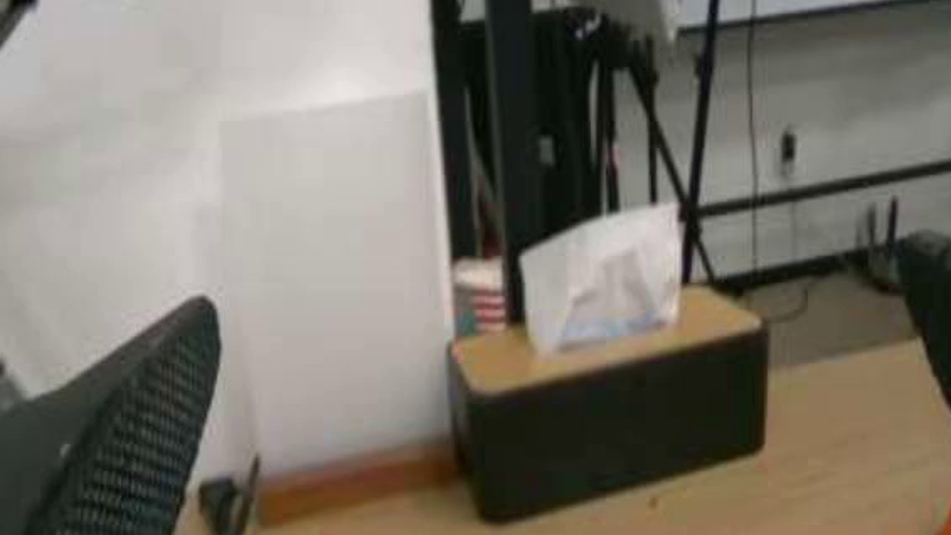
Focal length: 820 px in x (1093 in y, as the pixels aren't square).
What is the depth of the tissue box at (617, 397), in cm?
59.2
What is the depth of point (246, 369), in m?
0.61
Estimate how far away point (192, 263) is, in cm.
61.3
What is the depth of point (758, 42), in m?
2.84
